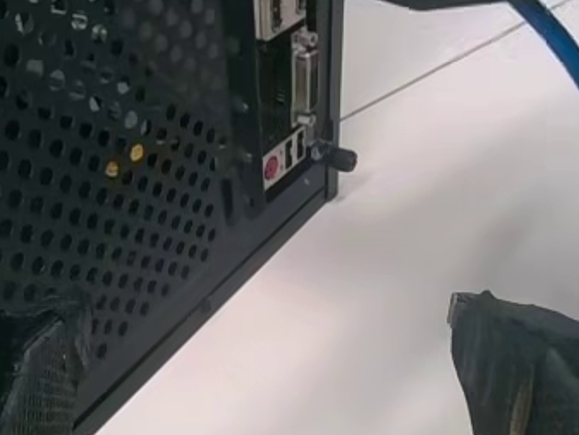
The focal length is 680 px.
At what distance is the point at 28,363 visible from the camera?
2.90 inches

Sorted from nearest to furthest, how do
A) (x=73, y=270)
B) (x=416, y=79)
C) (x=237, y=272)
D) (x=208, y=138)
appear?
(x=73, y=270)
(x=208, y=138)
(x=237, y=272)
(x=416, y=79)

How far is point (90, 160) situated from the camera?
7.02 inches

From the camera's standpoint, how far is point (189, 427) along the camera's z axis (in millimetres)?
217

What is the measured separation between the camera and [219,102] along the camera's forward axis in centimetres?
21.8

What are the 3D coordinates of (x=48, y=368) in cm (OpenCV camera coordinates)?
(-3.0, 1.9, 8.0)

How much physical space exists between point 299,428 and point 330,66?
14.2 centimetres

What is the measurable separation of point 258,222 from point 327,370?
64 millimetres

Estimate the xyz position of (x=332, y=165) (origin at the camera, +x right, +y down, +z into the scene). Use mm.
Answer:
(18, -22, 298)

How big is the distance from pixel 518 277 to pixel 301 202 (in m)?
0.09

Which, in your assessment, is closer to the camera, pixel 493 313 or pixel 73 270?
pixel 493 313

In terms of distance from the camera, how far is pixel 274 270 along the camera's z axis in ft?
0.91

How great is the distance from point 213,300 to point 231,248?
2.0 cm

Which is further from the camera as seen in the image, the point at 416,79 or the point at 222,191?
the point at 416,79

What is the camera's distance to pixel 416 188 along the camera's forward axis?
1.029 feet

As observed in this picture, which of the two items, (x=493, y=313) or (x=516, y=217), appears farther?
(x=516, y=217)

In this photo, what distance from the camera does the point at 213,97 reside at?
0.704 feet

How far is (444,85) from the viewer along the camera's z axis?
1.240 feet

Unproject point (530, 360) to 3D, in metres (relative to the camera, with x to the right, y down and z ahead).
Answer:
(0.028, 0.017, 0.080)

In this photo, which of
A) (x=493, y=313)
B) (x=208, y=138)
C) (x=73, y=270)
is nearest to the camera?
(x=493, y=313)

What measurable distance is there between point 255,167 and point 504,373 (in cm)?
17.2

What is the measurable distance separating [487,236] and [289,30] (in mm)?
118

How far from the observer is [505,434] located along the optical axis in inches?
3.43
